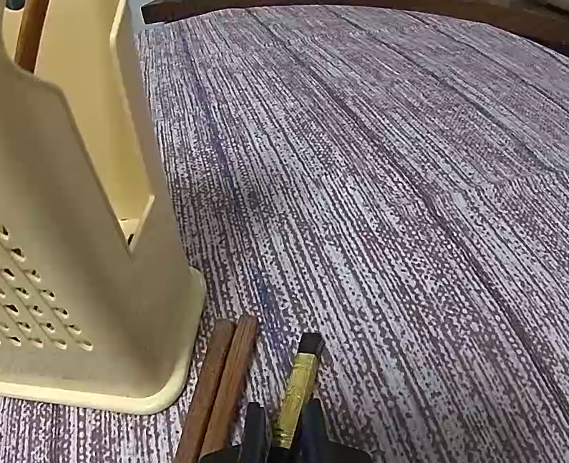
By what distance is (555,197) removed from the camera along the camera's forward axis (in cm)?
19.2

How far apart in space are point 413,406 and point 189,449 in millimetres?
69

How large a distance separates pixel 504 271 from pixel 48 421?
0.181 m

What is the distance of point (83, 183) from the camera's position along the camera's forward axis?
0.278 feet

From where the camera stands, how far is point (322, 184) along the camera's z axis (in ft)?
0.689

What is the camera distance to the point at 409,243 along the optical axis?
0.573 feet

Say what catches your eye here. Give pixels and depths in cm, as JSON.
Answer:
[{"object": "black chopstick", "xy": [299, 385], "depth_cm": 12.7}]

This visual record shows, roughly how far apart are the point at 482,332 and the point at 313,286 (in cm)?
6.4

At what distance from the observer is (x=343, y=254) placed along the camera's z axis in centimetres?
17.4

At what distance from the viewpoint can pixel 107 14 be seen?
96mm

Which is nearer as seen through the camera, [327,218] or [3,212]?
[3,212]

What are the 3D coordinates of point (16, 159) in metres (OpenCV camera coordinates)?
(-0.047, -0.015, 0.067)

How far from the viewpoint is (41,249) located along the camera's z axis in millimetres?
81

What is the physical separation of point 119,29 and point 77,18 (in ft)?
0.047

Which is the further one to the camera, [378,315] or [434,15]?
[434,15]

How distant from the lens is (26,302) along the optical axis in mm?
95

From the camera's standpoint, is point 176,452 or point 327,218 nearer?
point 176,452

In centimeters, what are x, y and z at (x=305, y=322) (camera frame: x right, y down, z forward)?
(0.8, 3.2, 15.1)
